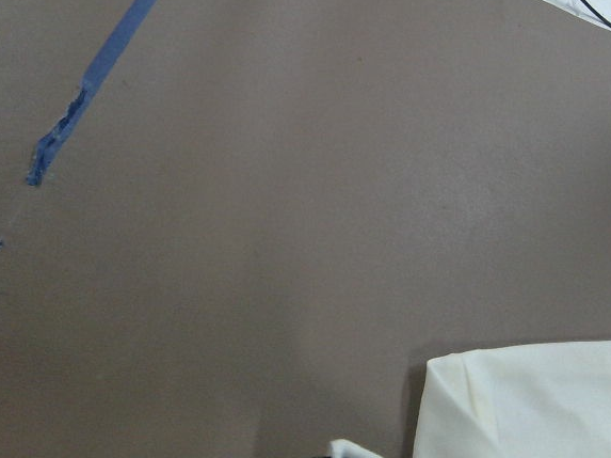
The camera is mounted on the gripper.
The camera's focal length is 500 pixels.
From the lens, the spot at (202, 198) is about 23.2 centimeters away.
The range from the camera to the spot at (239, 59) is 26.7 centimeters.
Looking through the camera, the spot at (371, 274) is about 23.8 centimeters away.
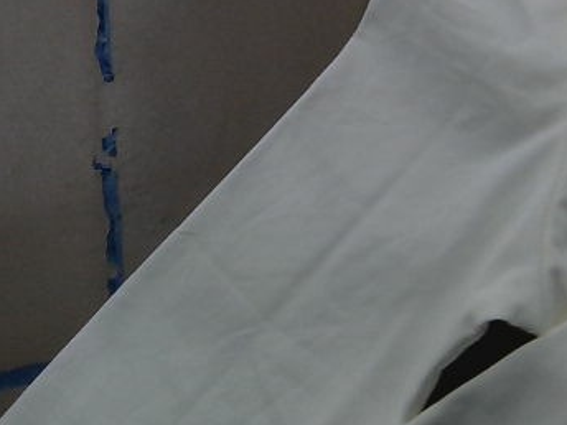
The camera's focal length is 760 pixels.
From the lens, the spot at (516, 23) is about 30.7 centimeters away.
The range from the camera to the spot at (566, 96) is 29.1 centimeters.
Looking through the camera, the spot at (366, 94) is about 33.3 centimeters away.
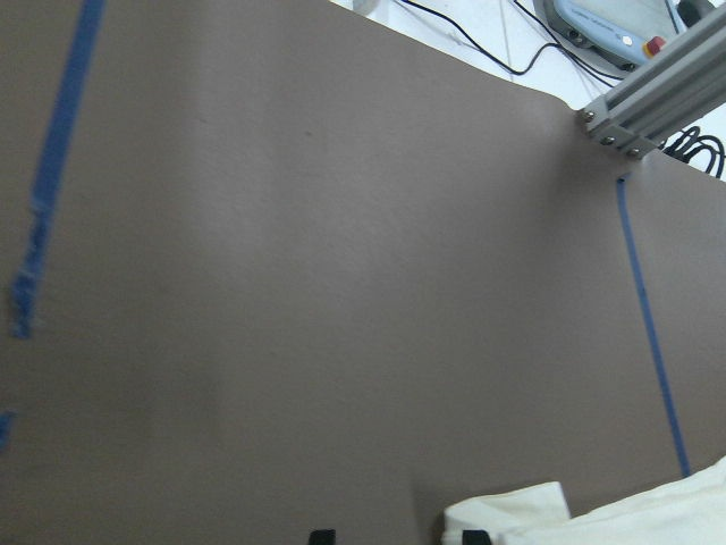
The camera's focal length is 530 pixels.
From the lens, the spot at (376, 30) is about 37.4 centimeters away.
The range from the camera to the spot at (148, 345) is 22.7 centimeters.
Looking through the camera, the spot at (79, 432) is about 20.4 centimeters away.
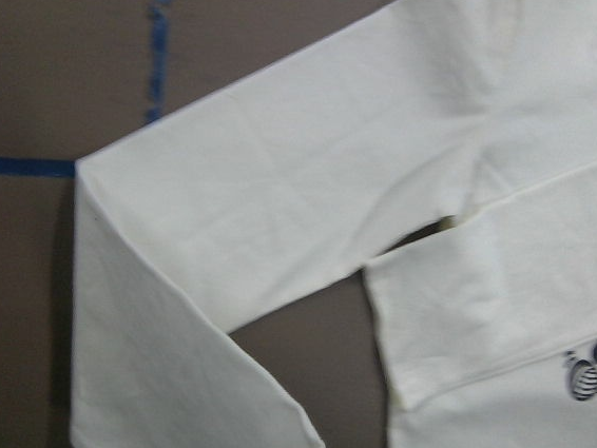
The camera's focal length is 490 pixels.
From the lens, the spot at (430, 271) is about 33.7 centimeters away.
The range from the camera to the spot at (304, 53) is 31.6 centimeters.
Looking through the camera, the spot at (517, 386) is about 36.5 centimeters away.
